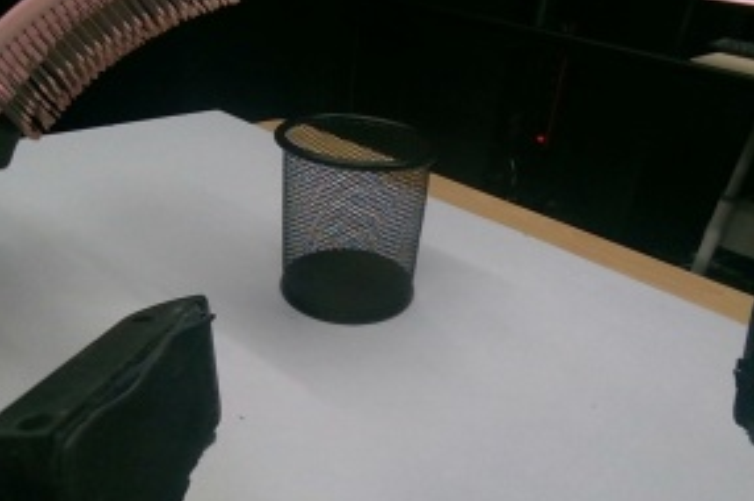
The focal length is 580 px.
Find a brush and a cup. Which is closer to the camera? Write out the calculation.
Brush: at (96, 30), depth: about 24.7 cm
Cup: at (351, 222), depth: about 30.2 cm
Compare the depths: 24.7 < 30.2
Closer to the camera: brush
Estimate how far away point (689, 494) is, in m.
0.25
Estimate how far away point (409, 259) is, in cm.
33.5
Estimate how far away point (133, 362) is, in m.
0.07
